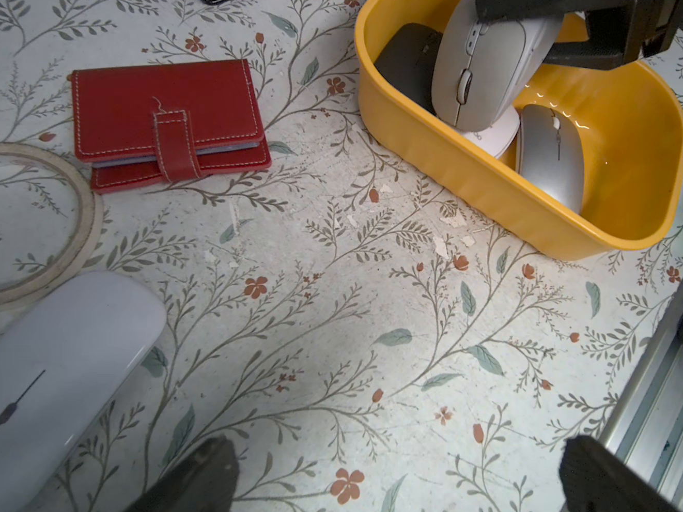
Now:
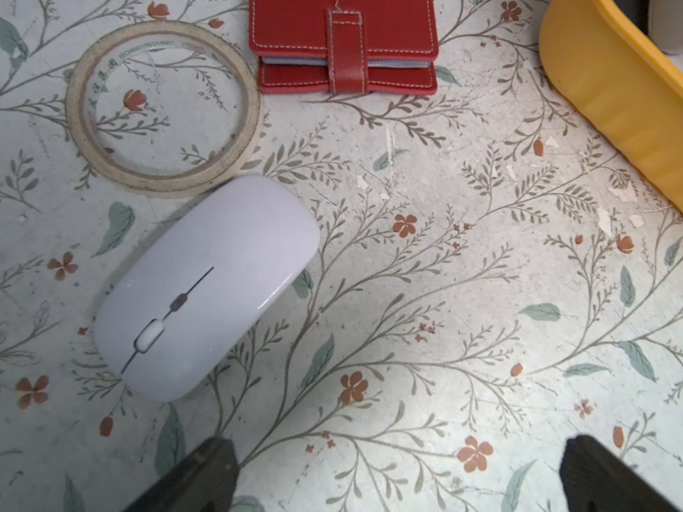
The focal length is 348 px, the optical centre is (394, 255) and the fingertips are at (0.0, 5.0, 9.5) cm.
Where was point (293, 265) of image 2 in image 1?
[136, 349]
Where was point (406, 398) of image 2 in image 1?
[273, 448]
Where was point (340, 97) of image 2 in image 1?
[180, 184]
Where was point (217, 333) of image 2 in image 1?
[55, 434]
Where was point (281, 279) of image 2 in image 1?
[125, 365]
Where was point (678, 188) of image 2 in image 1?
[489, 210]
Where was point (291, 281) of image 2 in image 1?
[138, 364]
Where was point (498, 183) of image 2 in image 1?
[341, 232]
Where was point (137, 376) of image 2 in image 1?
out of view
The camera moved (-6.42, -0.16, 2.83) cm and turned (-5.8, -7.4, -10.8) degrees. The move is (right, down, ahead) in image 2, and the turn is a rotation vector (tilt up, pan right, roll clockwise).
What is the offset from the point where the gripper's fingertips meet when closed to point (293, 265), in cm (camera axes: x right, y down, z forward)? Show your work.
Match in image 1: (136, 349)
Lens distortion: small
Corrected for the turn = (136, 349) rotated by (5.8, 7.4, 10.8) degrees = (194, 265)
Disparity in x = 194 - 293 = -99 px
Pixels from centre = 194 - 394 = -200 px
Depth = (focal length * move right - pixels from centre * move ahead) / disparity = (348 * (-6.42) - (-200) * 2.83) / (-99) = (-2234.16 - (-566)) / (-99) = -1668.16 / (-99) = 16.9 cm
Right of the camera = (x - centre x) * depth / focal length = (293 - 394) * 16.9 / 348 = -4.9 cm
Down from the camera = (y - centre y) * depth / focal length = (265 - 255) * 16.9 / 348 = 0.5 cm
From the fingertips = (right, down, depth) - fingertips = (-4.9, 0.5, 16.9) - (0.0, 5.0, 9.5) = (-4.9, -4.5, 7.4) cm
Between the fingers? no
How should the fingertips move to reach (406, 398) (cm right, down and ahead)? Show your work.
Match in image 1: (273, 448)
Lens distortion: small
Corrected for the turn = (273, 448) rotated by (5.8, 7.4, 10.8) degrees = (298, 378)
Disparity in x = 298 - 406 = -108 px
Pixels from centre = 298 - 394 = -96 px
Depth = (focal length * move right - pixels from centre * move ahead) / disparity = (348 * (-6.42) - (-96) * 2.83) / (-108) = (-2234.16 - (-271.68)) / (-108) = -1962.48 / (-108) = 18.2 cm
Right of the camera: about 0.7 cm
Down from the camera: about 6.9 cm
From the fingertips = (right, down, depth) - fingertips = (0.7, 6.9, 18.2) - (0.0, 5.0, 9.5) = (0.7, 1.9, 8.7) cm
Between the fingers? no
